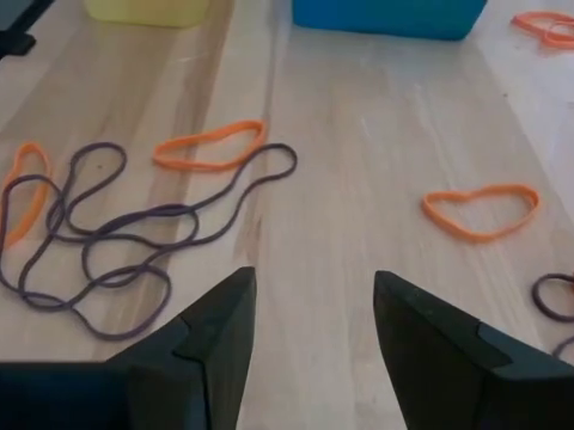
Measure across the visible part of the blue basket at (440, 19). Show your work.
Real size ≈ 16.3 cm
Opposite edges: (294, 20), (476, 20)
Apparent size = 476 − 294 = 182 px
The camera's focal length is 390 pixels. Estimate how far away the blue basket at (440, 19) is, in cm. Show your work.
Distance = focal length × real size / apparent size = 390 × 16.3 / 182 = 34.9 cm
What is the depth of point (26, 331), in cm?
18.0
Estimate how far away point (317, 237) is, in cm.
21.8
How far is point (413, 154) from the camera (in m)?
0.262
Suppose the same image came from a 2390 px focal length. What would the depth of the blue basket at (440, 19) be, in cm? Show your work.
Distance = focal length × real size / apparent size = 2390 × 16.3 / 182 = 214.0 cm
